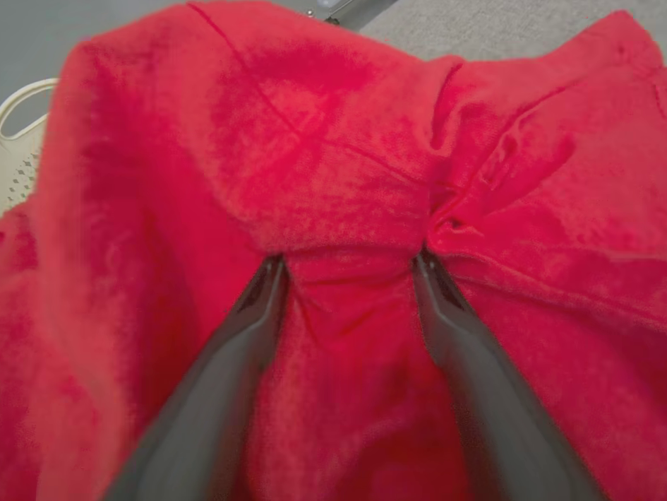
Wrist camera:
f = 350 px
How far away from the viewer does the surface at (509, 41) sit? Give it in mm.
145 mm
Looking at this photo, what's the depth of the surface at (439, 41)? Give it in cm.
16.3 cm
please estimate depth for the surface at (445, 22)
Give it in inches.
6.6 in
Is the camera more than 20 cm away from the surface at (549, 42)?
no
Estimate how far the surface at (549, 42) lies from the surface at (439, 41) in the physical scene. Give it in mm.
50 mm
